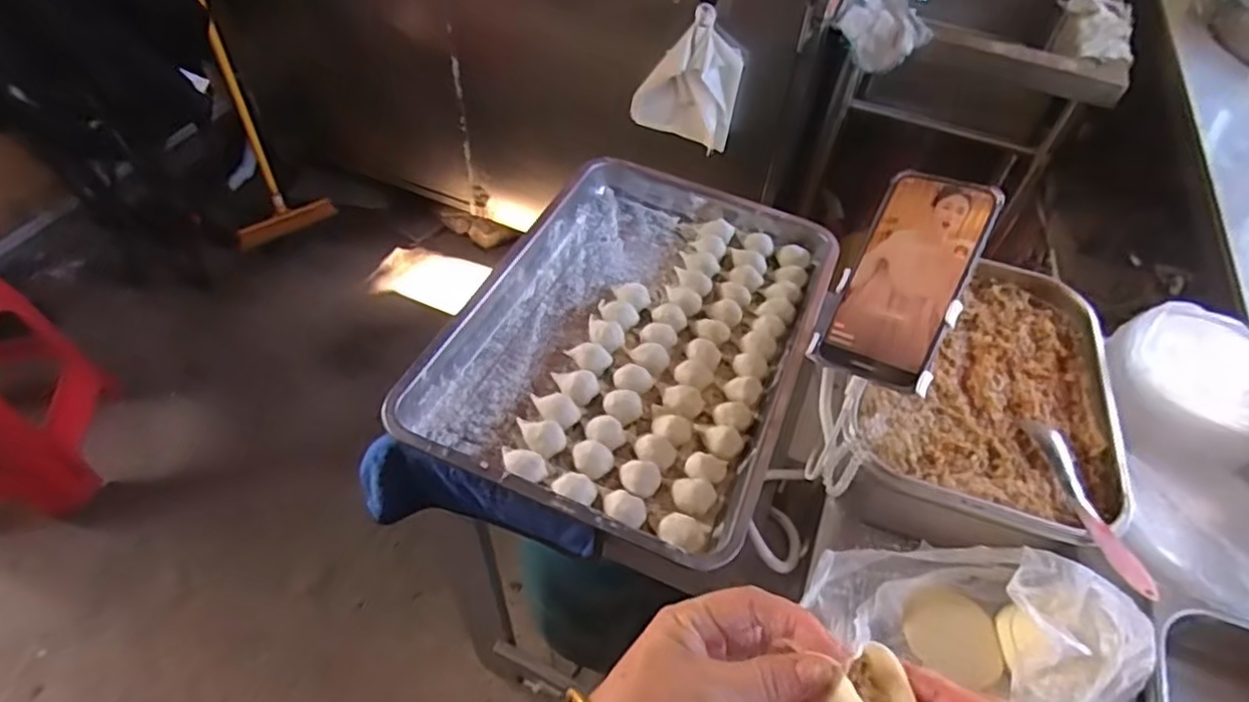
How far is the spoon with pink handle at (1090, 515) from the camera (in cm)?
52.9
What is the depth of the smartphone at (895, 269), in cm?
49.7
